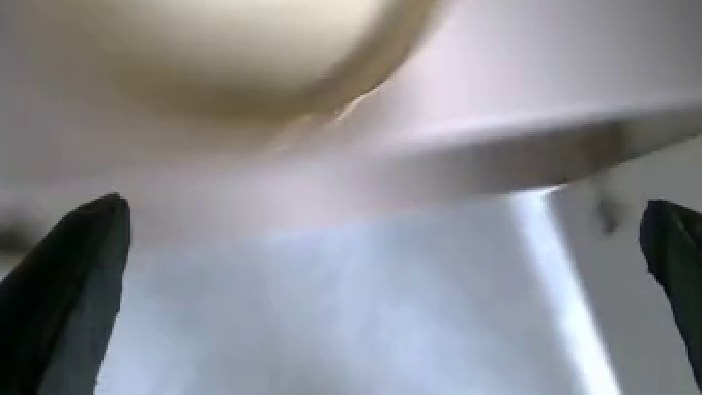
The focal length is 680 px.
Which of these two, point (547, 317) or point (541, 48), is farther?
point (547, 317)

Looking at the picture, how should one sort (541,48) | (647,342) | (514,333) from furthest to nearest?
(514,333) → (647,342) → (541,48)

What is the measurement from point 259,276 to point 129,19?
40.9cm

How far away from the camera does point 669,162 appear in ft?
1.119

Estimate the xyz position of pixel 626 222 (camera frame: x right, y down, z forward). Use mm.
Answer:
(163, 15, 403)

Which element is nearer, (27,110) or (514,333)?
(27,110)

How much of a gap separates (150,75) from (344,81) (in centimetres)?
7.2

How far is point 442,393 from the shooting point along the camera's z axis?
2.053 feet

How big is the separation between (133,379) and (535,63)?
0.517 meters

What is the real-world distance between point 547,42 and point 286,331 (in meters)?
0.445

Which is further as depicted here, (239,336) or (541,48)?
(239,336)

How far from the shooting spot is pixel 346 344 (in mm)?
632

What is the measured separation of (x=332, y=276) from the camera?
0.638m

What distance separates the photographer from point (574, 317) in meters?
0.632

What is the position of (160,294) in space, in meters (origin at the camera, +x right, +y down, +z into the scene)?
(-0.181, 0.093, 0.638)

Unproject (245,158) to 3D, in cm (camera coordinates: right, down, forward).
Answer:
(-3.9, -1.4, 24.9)

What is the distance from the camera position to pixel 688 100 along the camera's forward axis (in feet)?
0.806

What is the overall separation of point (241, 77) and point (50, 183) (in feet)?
0.263

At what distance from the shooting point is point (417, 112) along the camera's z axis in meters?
0.249

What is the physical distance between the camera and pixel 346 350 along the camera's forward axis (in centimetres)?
63.1

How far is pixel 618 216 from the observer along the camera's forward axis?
412 mm

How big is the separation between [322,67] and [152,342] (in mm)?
459

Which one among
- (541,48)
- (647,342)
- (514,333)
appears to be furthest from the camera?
(514,333)
